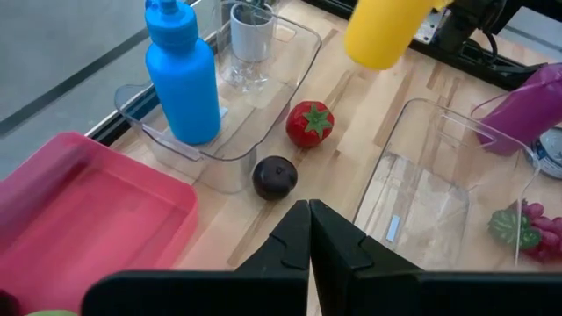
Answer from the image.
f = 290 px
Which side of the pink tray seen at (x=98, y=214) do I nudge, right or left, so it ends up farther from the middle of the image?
Right.
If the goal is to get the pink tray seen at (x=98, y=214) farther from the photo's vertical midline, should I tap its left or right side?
Right.
